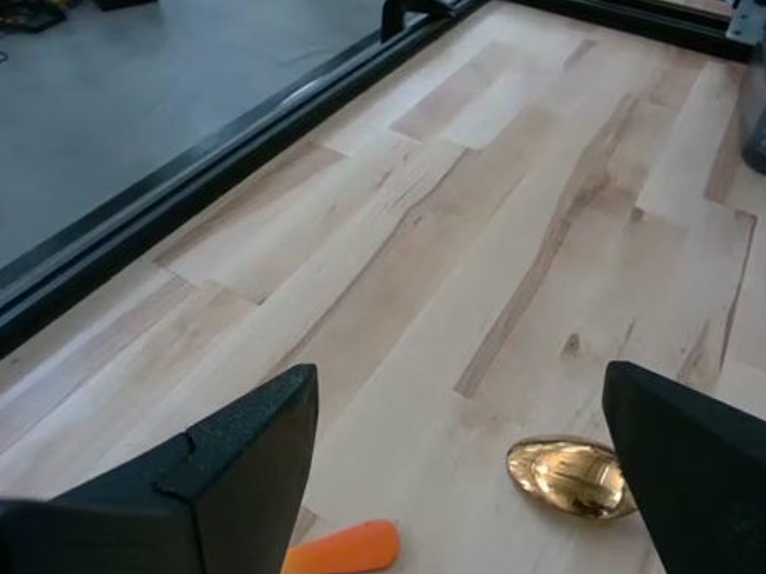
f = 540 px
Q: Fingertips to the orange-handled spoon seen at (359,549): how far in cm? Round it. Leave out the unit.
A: 17
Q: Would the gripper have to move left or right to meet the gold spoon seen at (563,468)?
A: right
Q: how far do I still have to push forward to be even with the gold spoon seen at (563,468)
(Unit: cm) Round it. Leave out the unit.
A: 13
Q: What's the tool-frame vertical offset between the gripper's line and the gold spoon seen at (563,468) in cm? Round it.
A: 12 down
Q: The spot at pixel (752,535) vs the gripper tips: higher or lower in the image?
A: lower
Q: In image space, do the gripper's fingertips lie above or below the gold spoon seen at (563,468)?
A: above
